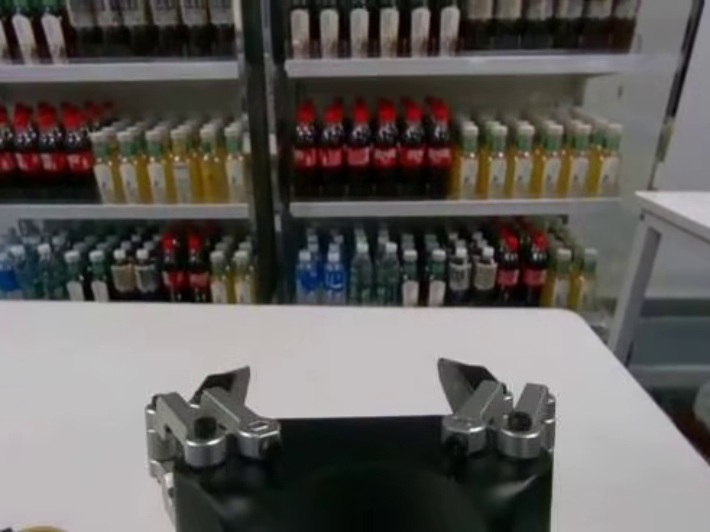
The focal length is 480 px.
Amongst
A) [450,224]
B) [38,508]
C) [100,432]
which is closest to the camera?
[38,508]

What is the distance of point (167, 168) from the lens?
1.287 meters

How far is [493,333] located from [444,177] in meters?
0.834

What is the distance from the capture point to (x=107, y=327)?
0.550 meters

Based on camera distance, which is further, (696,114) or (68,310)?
(696,114)

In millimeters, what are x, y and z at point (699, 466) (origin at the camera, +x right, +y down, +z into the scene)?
(268, 156, 381)

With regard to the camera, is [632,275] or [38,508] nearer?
[38,508]

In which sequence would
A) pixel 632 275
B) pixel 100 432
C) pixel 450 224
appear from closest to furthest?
pixel 100 432 → pixel 632 275 → pixel 450 224

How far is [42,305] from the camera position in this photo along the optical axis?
1.951 ft

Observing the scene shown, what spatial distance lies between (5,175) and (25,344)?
1.036 meters

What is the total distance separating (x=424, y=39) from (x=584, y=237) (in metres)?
0.777

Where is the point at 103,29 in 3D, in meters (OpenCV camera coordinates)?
(-0.642, -0.602, 1.194)

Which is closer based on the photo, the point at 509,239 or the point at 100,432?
the point at 100,432

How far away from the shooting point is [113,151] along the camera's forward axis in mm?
1281

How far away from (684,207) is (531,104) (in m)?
0.669

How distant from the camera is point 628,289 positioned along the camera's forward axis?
120.9cm

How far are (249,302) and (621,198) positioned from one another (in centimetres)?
105.9

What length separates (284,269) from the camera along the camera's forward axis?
1323mm

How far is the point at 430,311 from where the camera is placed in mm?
598

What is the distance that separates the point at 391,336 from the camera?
21.44 inches

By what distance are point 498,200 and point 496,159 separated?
0.107 m

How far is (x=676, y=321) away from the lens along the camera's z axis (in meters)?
2.264

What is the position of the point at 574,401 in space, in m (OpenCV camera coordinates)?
(0.203, 0.125, 0.450)
